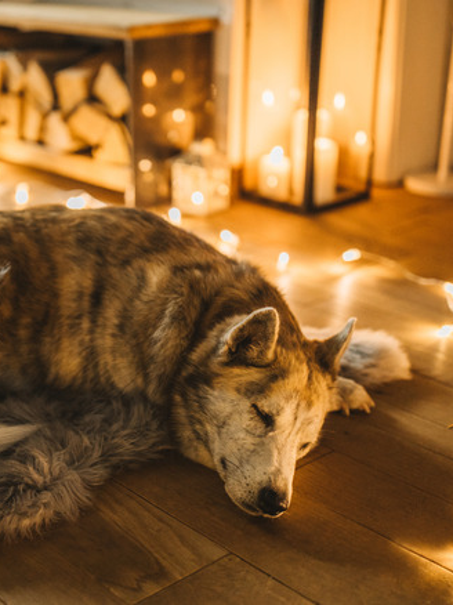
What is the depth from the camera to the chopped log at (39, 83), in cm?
413.9
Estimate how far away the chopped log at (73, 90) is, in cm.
395.9
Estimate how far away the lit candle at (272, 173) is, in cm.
383.2
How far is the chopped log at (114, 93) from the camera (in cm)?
382.6
